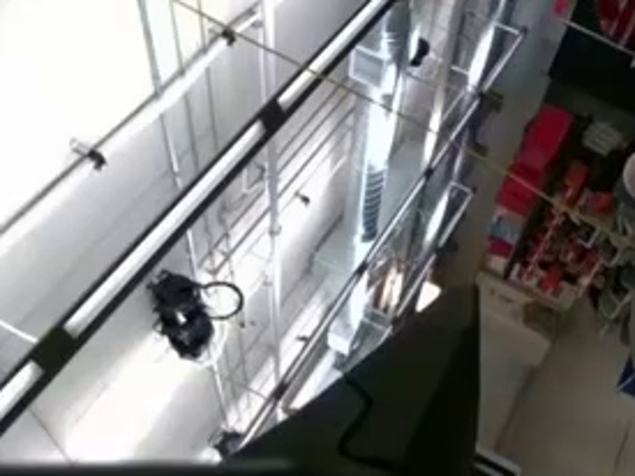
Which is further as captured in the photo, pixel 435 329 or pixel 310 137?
pixel 310 137

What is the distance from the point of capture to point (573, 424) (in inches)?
184.53

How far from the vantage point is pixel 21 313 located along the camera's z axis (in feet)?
12.370

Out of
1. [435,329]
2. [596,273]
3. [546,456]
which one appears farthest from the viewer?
[546,456]

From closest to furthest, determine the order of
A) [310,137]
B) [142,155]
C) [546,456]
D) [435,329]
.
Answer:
[435,329]
[142,155]
[546,456]
[310,137]

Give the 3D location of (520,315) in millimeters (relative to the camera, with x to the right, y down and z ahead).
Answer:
(1358, 527, 4912)

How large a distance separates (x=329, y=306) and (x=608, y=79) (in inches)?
108.64

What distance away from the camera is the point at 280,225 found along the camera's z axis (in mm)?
5229

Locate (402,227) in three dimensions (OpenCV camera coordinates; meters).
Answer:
(0.660, -0.078, 5.739)

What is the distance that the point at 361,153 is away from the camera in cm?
567.8

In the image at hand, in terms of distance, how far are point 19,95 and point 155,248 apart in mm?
805

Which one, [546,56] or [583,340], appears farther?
[546,56]

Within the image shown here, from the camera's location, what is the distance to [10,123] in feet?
10.417

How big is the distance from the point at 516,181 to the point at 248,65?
1.869m

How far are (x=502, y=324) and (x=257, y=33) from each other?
7.990ft

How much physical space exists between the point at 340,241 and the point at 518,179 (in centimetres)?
292.6

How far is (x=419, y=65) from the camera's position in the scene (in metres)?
5.432

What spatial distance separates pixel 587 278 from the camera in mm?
3325

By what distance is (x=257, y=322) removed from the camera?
5662mm

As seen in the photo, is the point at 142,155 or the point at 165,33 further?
the point at 142,155

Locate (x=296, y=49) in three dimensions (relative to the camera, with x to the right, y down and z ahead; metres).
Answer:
(-0.110, -1.110, 4.496)

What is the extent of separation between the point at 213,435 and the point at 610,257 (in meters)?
3.834

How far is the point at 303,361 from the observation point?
20.130ft
